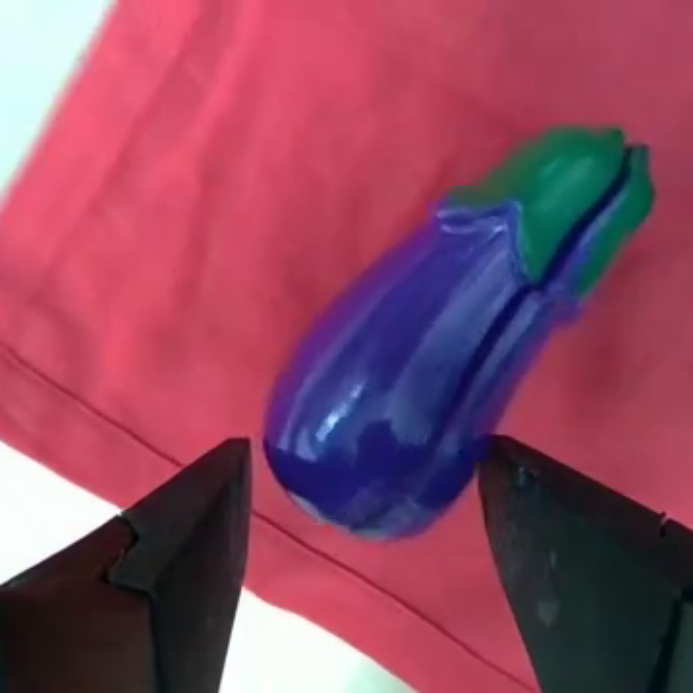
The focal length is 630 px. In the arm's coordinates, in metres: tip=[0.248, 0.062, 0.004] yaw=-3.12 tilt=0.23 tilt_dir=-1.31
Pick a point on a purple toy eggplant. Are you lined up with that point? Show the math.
Purple toy eggplant: at (396, 383)
Where the gripper would land: (350, 462)
Offset right in the picture ≈ 0.006 m
Offset up in the picture ≈ 0.017 m
Picture right, in the arm's axes = (cos(yaw), sin(yaw)) = (cos(-3.12), sin(-3.12)) = (-1.000, -0.022)
Picture up, in the arm's axes = (-sin(yaw), cos(yaw)) = (0.022, -1.000)
Move = offset right × picture right + offset up × picture up = 0.006 × (-1.000, -0.022) + 0.017 × (0.022, -1.000) = (-0.006, -0.017) m
New position = tip + move = (0.248, 0.062) + (-0.006, -0.017) = (0.242, 0.045) m
Length of the move = √((-0.006)² + (-0.017)²) = 0.018 m
Lined up (within 0.02 m)? 0.018 < 0.02, so yes
